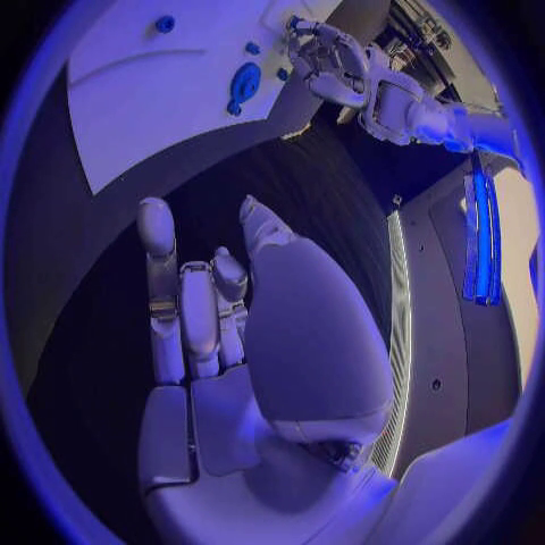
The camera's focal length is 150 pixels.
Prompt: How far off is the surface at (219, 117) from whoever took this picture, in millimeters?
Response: Looks like 207 mm.

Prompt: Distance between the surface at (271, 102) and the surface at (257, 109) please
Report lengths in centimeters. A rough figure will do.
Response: It's about 5 cm.

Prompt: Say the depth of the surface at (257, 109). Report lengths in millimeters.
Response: The camera is 268 mm from the surface at (257, 109).

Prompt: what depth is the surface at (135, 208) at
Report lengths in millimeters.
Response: 188 mm or so.

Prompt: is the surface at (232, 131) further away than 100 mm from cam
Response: Yes

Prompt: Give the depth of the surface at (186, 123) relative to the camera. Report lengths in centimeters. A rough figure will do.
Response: Estimated at 16 cm.

